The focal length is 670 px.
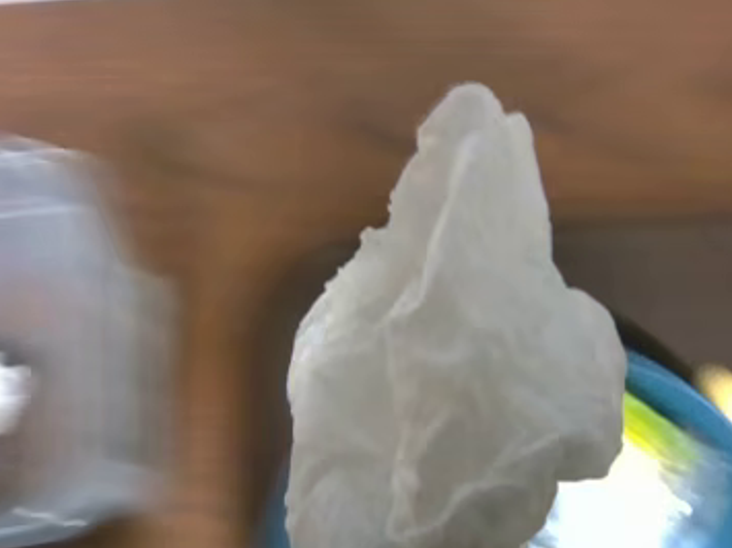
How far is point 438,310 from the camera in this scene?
0.101 metres

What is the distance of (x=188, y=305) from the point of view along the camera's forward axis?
32.2 centimetres

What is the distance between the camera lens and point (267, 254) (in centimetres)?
32.8

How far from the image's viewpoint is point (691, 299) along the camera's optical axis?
0.307 metres

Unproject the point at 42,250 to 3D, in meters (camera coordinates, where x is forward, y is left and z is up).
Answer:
(0.327, 0.150, 0.011)

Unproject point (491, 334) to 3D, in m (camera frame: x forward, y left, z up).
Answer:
(0.100, -0.019, -0.009)

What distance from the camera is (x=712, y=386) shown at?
287 millimetres

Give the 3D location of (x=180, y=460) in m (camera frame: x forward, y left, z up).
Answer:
(0.299, 0.081, -0.082)

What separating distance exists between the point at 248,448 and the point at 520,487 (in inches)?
8.76

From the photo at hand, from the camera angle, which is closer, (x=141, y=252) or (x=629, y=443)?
(x=629, y=443)

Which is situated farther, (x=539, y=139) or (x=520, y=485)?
(x=539, y=139)

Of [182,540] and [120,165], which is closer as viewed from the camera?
[182,540]

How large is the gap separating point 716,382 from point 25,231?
325mm

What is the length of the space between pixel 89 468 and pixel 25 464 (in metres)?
0.031

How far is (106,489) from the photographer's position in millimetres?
282

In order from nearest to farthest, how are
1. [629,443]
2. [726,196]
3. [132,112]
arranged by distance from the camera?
[629,443]
[726,196]
[132,112]

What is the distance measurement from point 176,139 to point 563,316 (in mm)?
289

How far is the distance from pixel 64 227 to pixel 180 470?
0.422 feet

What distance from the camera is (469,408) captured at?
9.5 cm

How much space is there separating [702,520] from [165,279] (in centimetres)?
26.0

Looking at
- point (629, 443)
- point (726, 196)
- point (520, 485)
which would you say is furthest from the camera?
point (726, 196)

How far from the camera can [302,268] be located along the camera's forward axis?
32.4 cm

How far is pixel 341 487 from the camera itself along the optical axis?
10.0cm
